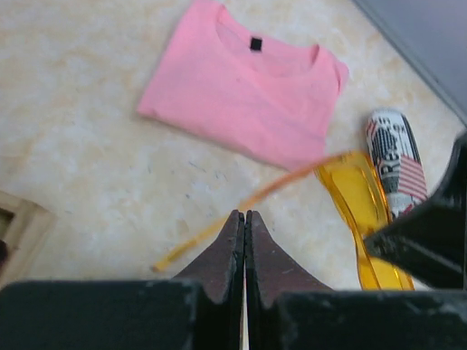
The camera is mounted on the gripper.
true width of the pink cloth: 0.234 m
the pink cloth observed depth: 0.454 m
